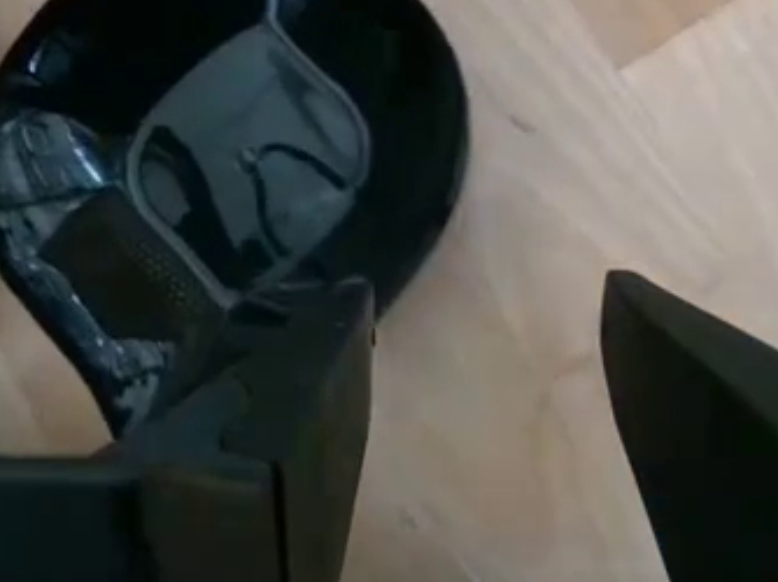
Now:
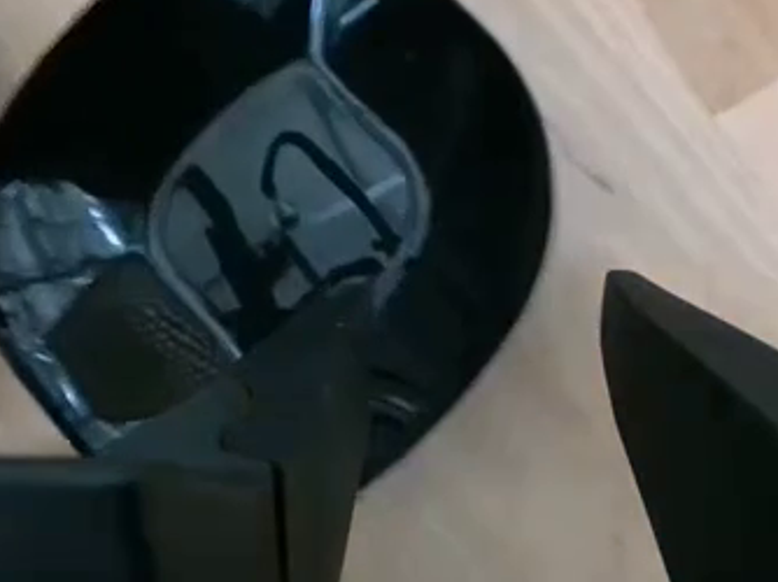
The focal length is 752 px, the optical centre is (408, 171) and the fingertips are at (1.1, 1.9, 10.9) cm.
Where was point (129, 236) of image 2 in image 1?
[109, 172]
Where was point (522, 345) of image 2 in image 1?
[444, 263]
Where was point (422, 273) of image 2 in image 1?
[363, 205]
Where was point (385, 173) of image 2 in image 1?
[334, 122]
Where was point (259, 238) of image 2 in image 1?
[223, 181]
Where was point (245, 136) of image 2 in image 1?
[214, 87]
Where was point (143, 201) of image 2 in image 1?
[123, 142]
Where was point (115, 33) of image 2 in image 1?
out of view
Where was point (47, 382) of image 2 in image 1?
[37, 289]
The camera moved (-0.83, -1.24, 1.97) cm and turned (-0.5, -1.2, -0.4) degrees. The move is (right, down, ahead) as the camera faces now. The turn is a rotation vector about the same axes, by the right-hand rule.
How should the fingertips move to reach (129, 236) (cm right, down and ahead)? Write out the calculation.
Match in image 1: (109, 172)
Lens distortion: small
Corrected for the turn = (109, 172) rotated by (0.5, 1.2, 0.4) degrees = (127, 163)
Disparity in y = 163 - 236 = -73 px
Pixels from centre = 163 - 171 = -8 px
Depth = (focal length * move down - pixels from centre * move ahead) / disparity = (752 * (-1.24) - (-8) * 1.97) / (-73) = (-932.48 - (-15.76)) / (-73) = -916.72 / (-73) = 12.6 cm
Right of the camera = (x - centre x) * depth / focal length = (129 - 408) * 12.6 / 752 = -4.7 cm
Down from the camera = (y - centre y) * depth / focal length = (236 - 171) * 12.6 / 752 = 1.1 cm
From the fingertips = (right, down, depth) - fingertips = (-4.7, 1.1, 12.6) - (1.1, 1.9, 10.9) = (-5.8, -0.8, 1.7) cm
Would closing now pinch that exact spot? no
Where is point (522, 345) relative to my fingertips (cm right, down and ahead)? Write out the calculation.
Match in image 1: (444, 263)
Lens distortion: small
Corrected for the turn = (444, 263) rotated by (0.5, 1.2, 0.4) degrees = (459, 257)
Disparity in y = 257 - 345 = -88 px
Pixels from centre = 257 - 171 = 86 px
Depth = (focal length * move down - pixels from centre * move ahead) / disparity = (752 * (-1.24) - 86 * 1.97) / (-88) = (-932.48 - 169.42) / (-88) = -1101.9 / (-88) = 12.5 cm
Right of the camera = (x - centre x) * depth / focal length = (522 - 408) * 12.5 / 752 = 1.9 cm
Down from the camera = (y - centre y) * depth / focal length = (345 - 171) * 12.5 / 752 = 2.9 cm
From the fingertips = (right, down, depth) - fingertips = (1.9, 2.9, 12.5) - (1.1, 1.9, 10.9) = (0.8, 1.0, 1.6) cm
Would closing now pinch that exact spot? maybe
